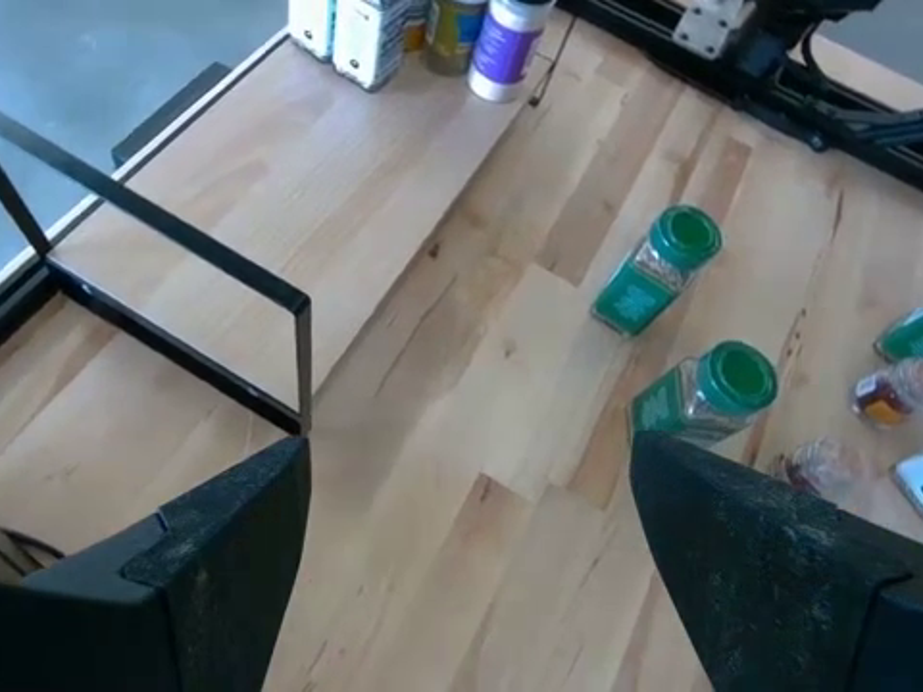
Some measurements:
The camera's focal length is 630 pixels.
Prompt: Shifting the gripper to the camera's left: is that moving closer to the dark-lidded jar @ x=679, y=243?
Response: No

Prompt: To bring the dark-lidded jar within the gripper's grasp, should the gripper travel toward the camera image's left side?
Response: No

